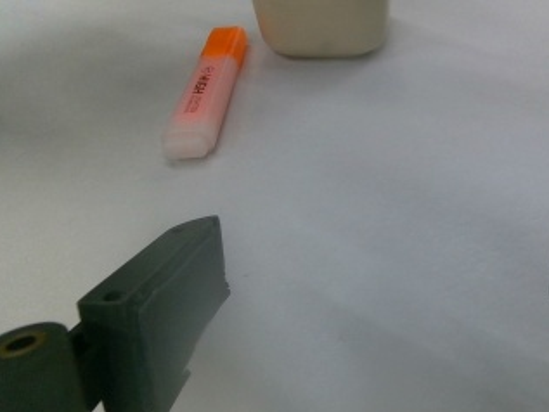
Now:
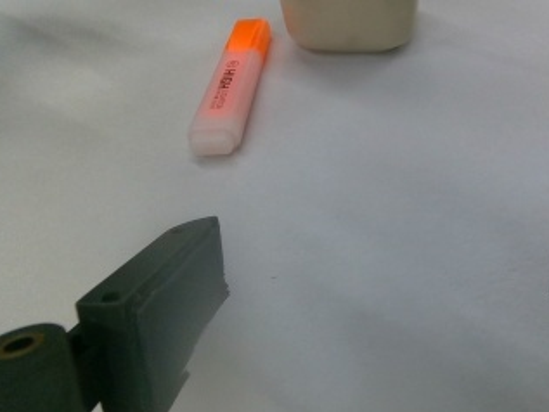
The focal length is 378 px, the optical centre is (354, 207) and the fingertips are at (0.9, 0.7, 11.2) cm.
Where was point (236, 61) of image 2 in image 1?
[211, 67]
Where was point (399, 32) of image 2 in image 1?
[373, 36]
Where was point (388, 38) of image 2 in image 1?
[362, 43]
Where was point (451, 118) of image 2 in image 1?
[424, 119]
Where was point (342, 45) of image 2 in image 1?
[316, 51]
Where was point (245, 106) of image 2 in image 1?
[219, 110]
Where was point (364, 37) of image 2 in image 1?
[338, 42]
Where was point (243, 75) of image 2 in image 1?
[218, 80]
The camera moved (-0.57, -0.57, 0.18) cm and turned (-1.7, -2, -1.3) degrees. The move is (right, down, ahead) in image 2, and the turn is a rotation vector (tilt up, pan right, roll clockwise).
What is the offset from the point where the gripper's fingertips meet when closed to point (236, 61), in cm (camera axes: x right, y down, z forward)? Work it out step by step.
Match in image 1: (211, 67)
Lens distortion: small
Corrected for the turn = (211, 67) rotated by (1.7, 2, 1.3) degrees = (228, 53)
Disparity in x = 228 - 236 = -8 px, too small to triangulate
Depth by eye: about 21.5 cm
Right of the camera = (x - centre x) * depth / focal length = (236 - 354) * 21.5 / 378 = -6.7 cm
Down from the camera = (y - centre y) * depth / focal length = (61 - 207) * 21.5 / 378 = -8.3 cm
Offset = (right, down, depth) - fingertips = (-6.7, -8.3, 21.5) - (0.9, 0.7, 11.2) = (-7.6, -9.0, 10.3) cm
If I closed now, would that point be between the fingertips? no
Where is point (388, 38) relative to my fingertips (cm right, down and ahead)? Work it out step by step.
Match in image 1: (362, 43)
Lens distortion: small
Corrected for the turn = (362, 43) rotated by (1.7, 2, 1.3) degrees = (379, 30)
Disparity in x = 379 - 388 = -9 px, too small to triangulate
Depth by eye: about 22.0 cm
Right of the camera = (x - centre x) * depth / focal length = (388 - 354) * 22.0 / 378 = 2.0 cm
Down from the camera = (y - centre y) * depth / focal length = (38 - 207) * 22.0 / 378 = -9.8 cm
Offset = (right, down, depth) - fingertips = (2.0, -9.8, 22.0) - (0.9, 0.7, 11.2) = (1.1, -10.5, 10.8) cm
If I closed now, would that point be between the fingertips? no
